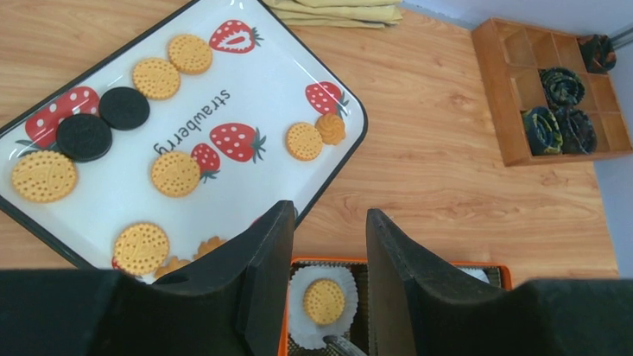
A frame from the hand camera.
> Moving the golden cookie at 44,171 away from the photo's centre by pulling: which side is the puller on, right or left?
left
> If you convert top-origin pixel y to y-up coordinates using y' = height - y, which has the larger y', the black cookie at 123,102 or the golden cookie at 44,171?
the black cookie
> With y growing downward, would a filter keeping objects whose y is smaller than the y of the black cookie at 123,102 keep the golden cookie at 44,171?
no
